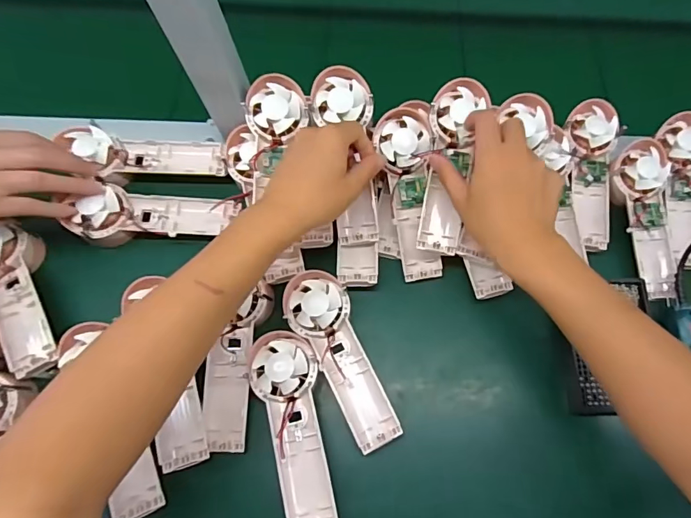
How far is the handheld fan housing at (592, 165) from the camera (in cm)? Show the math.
Opposite edges: (592, 98), (592, 251)
Physical size ≈ 17.7 cm
Size in pixels = 251 - 98 = 153 px
Focal length ≈ 450 px
Depth = focal length * physical size / size in pixels = 450 * 17.7 / 153 = 52.1 cm
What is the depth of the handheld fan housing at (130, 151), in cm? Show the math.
Opposite edges: (55, 140), (226, 170)
Physical size ≈ 19.4 cm
Size in pixels = sqrt((226 - 55)^2 + (170 - 140)^2) = 174 px
Depth = focal length * physical size / size in pixels = 450 * 19.4 / 174 = 50.2 cm
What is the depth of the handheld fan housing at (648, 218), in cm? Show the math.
Opposite edges: (641, 138), (651, 299)
Physical size ≈ 18.1 cm
Size in pixels = sqrt((651 - 641)^2 + (299 - 138)^2) = 161 px
Depth = focal length * physical size / size in pixels = 450 * 18.1 / 161 = 50.6 cm
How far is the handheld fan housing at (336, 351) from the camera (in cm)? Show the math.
Opposite edges: (298, 274), (392, 440)
Physical size ≈ 18.4 cm
Size in pixels = sqrt((392 - 298)^2 + (440 - 274)^2) = 191 px
Depth = focal length * physical size / size in pixels = 450 * 18.4 / 191 = 43.4 cm
